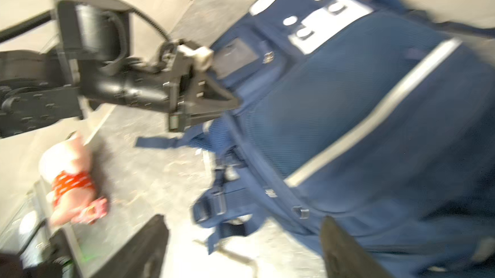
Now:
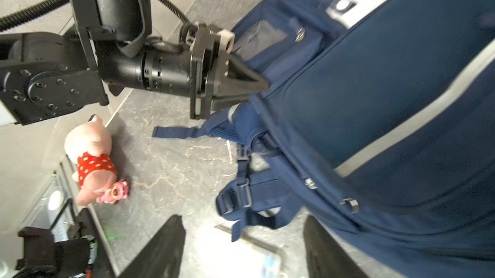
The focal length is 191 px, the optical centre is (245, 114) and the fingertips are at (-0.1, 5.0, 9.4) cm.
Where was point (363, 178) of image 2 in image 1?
[308, 188]
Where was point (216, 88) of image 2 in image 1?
[190, 107]
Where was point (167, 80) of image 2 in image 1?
[146, 98]
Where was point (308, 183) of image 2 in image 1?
[270, 192]
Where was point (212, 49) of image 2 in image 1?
[187, 73]
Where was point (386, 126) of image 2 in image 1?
[330, 143]
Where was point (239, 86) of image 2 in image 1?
[212, 105]
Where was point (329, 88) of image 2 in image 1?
[287, 109]
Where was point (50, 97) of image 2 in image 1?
[27, 111]
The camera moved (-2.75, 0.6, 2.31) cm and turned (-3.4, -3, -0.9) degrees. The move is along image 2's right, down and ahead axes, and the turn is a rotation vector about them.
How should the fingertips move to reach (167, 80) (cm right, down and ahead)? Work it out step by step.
Match in image 1: (146, 98)
Lens distortion: small
Corrected for the turn = (146, 98) rotated by (3.4, 3, 0.9) degrees = (158, 86)
Shift in x = 158 - 167 = -9 px, too small to triangulate
Depth by eye ≈ 21.6 cm
Right of the camera ≈ -8.7 cm
Down from the camera ≈ -3.7 cm
Offset = (right, down, depth) - fingertips = (-8.7, -3.7, 21.6) - (-0.1, 5.0, 9.4) = (-8.6, -8.7, 12.2) cm
Would the fingertips close on that exact spot? no
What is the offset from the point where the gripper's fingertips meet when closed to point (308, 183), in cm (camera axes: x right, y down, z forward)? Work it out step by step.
Match in image 1: (270, 192)
Lens distortion: small
Corrected for the turn = (270, 192) rotated by (3.4, 3, 0.9) degrees = (278, 180)
Shift in x = 278 - 308 = -30 px
Pixels from centre = 278 - 245 = 33 px
Depth = (focal length · move right - pixels from centre · move ahead) / shift = (191 · (-2.75) - 33 · 2.31) / (-30) = (-525.25 - 76.23) / (-30) = -601.48 / (-30) = 20.0 cm
Right of the camera ≈ 6.7 cm
Down from the camera ≈ 6.8 cm
Offset = (right, down, depth) - fingertips = (6.7, 6.8, 20.0) - (-0.1, 5.0, 9.4) = (6.8, 1.8, 10.6) cm
Would the fingertips close on that exact spot? no
